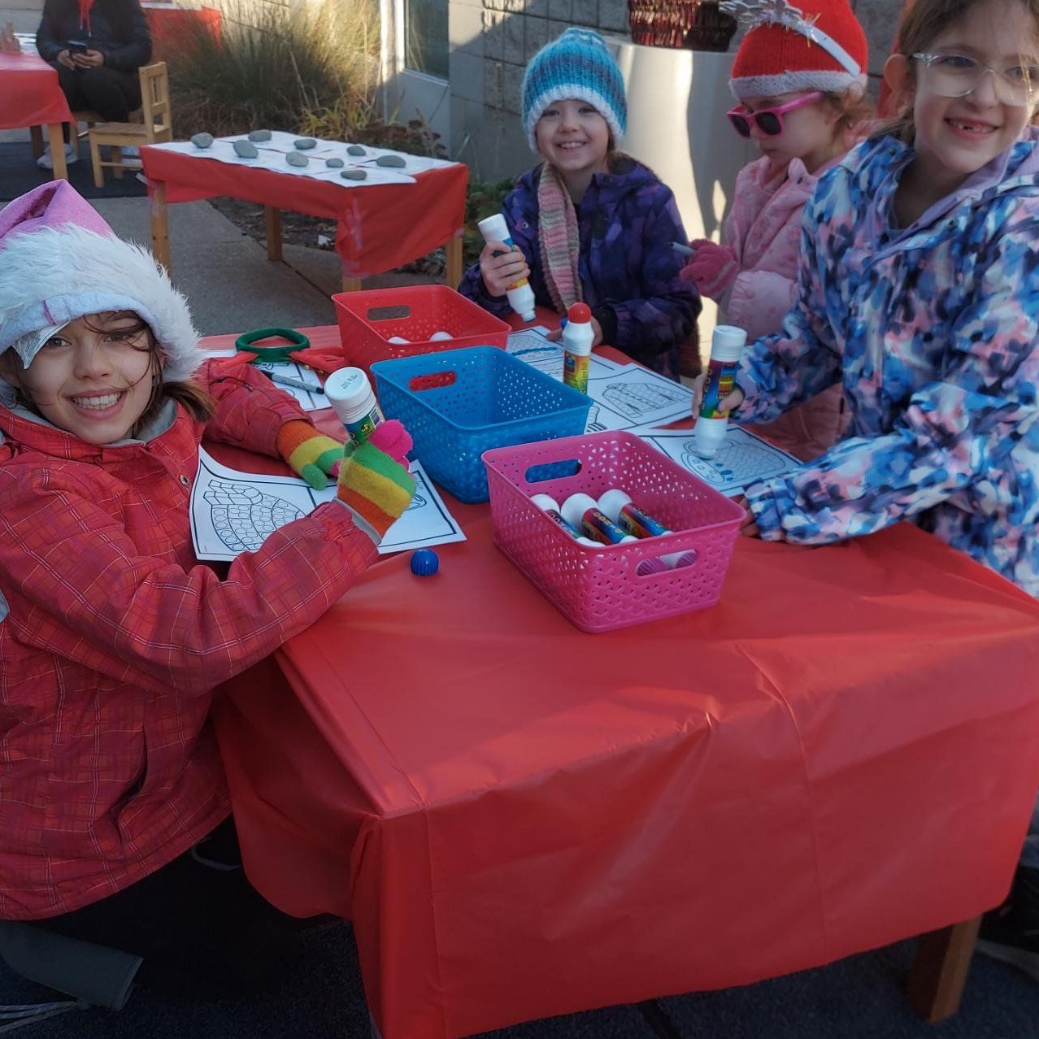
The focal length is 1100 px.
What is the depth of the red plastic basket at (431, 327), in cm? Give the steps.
Edges: (341, 348), (504, 321)
Real size ≈ 34.2 cm
Size in the image = √((504 - 341)² + (348 - 321)²) = 165 px
Distance = focal length × real size / size in the image = 1100 × 34.2 / 165 = 228.0 cm
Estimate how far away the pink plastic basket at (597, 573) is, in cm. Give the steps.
Edges: (491, 519), (742, 519)
Real size ≈ 32.5 cm
Size in the image = 742 - 491 = 251 px
Distance = focal length × real size / size in the image = 1100 × 32.5 / 251 = 142.4 cm
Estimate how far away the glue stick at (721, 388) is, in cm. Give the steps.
Edges: (731, 326), (706, 457)
Real size ≈ 22.9 cm
Size in the image = √((731 - 706)² + (457 - 326)²) = 133 px
Distance = focal length × real size / size in the image = 1100 × 22.9 / 133 = 189.4 cm
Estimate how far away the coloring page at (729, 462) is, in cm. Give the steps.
Edges: (643, 438), (800, 464)
Real size ≈ 27.2 cm
Size in the image = √((800 - 643)² + (464 - 438)²) = 159 px
Distance = focal length × real size / size in the image = 1100 × 27.2 / 159 = 188.2 cm
